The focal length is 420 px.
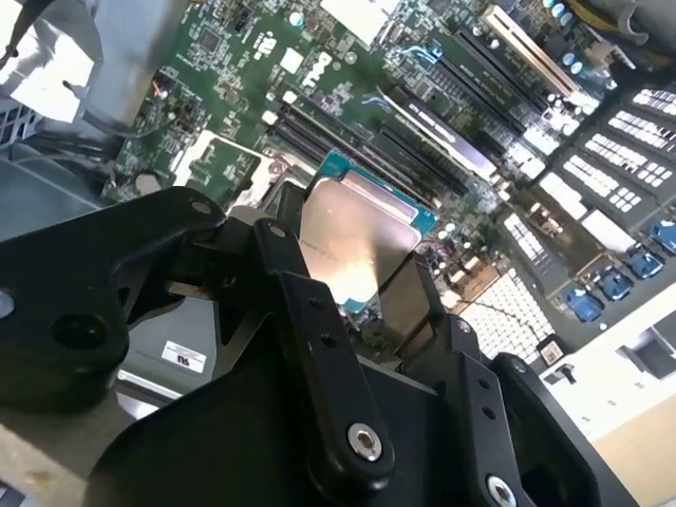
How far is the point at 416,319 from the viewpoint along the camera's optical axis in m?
0.132

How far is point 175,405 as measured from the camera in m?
0.064

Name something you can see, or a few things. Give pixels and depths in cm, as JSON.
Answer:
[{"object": "cpu", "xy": [354, 238], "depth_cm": 14.6}]

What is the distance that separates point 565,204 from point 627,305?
0.296 feet

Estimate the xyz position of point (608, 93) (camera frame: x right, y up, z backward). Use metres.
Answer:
(0.202, 0.118, -0.307)

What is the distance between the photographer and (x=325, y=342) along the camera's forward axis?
8.0 cm

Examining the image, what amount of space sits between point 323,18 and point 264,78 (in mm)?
58

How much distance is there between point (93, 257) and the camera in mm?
74

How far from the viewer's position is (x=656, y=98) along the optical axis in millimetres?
280

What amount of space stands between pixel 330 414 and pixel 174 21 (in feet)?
1.049

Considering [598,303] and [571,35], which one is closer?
[598,303]

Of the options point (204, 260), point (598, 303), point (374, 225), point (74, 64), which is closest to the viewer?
point (204, 260)

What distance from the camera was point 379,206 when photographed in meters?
0.141

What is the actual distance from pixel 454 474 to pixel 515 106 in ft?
0.999

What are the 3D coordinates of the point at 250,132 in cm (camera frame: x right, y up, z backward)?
(-6.7, 9.3, -32.1)

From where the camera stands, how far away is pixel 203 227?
0.100 metres

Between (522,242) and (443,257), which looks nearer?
(522,242)

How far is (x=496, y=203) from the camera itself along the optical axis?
355 mm
